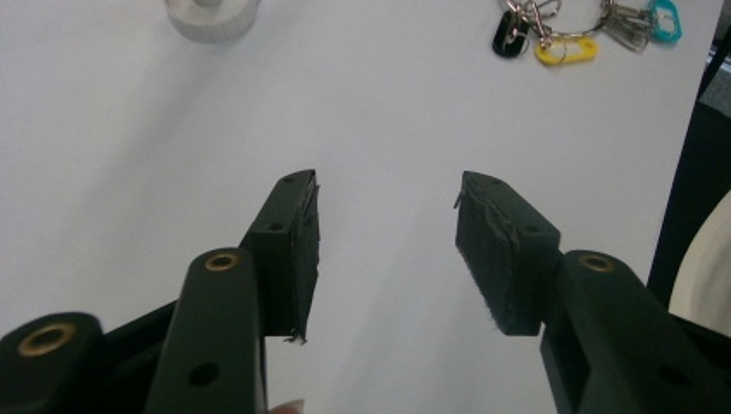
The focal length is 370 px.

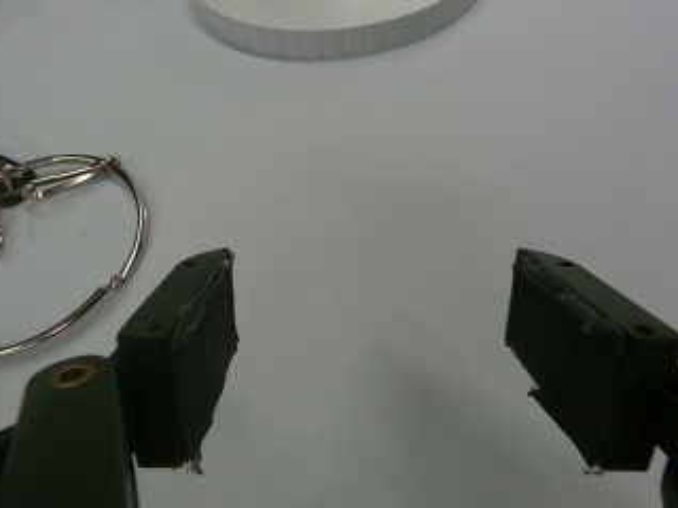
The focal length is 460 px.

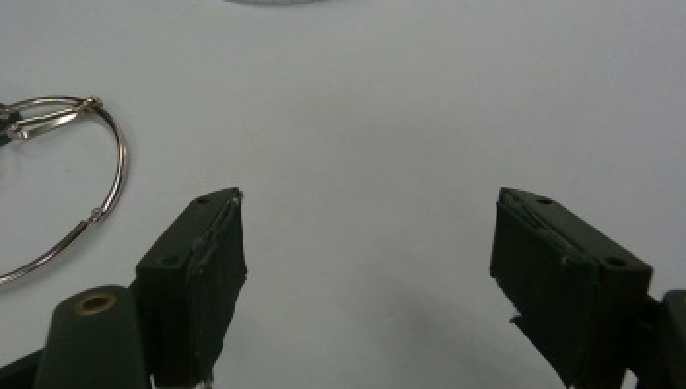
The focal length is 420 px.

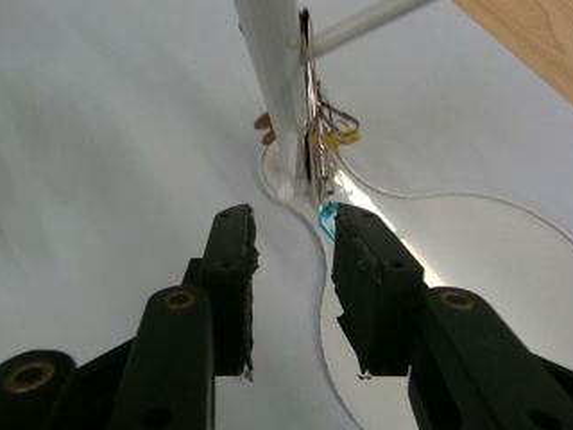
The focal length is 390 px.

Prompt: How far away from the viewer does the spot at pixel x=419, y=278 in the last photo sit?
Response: 7.7 cm

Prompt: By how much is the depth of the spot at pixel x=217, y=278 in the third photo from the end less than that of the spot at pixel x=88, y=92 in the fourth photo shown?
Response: 23.4 cm

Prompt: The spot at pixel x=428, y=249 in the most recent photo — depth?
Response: 25.1 cm

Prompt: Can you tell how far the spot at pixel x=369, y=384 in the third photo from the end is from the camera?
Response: 13.7 cm

